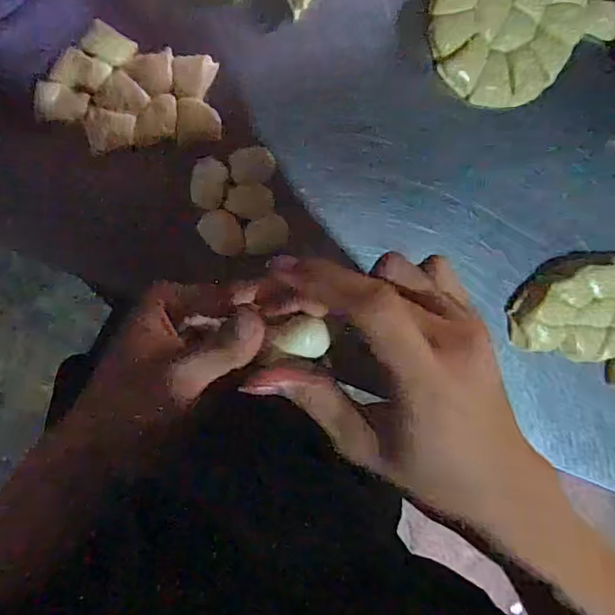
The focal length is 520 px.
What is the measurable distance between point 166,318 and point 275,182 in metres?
0.227

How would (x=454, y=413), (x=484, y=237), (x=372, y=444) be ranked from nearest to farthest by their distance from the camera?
(x=454, y=413) < (x=372, y=444) < (x=484, y=237)

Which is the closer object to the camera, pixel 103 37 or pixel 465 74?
pixel 103 37

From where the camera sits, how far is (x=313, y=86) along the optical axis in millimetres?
458

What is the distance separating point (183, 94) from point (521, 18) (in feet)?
1.065

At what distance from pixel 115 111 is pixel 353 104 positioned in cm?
21.5

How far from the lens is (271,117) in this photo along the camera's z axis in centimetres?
45.0

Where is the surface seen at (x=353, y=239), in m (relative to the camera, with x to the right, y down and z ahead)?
(0.041, -0.066, 0.492)

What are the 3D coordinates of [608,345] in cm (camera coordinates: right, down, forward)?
(29.0, 3.2, 57.2)

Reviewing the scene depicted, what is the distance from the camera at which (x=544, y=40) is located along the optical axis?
1.622 feet

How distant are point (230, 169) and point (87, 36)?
0.551ft

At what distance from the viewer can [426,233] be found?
0.519m

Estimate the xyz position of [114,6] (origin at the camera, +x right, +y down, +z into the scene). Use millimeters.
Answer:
(-168, -263, 406)

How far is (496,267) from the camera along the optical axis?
538mm

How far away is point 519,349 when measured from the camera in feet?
1.808

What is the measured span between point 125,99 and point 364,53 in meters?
0.223

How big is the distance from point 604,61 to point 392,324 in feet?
1.544

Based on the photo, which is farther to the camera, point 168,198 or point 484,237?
point 484,237

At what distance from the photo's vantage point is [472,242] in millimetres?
532

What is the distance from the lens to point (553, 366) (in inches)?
22.22

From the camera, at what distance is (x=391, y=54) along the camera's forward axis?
0.477m

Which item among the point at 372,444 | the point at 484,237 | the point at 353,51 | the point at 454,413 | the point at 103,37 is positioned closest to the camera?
the point at 454,413

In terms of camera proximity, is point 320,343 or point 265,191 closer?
point 320,343
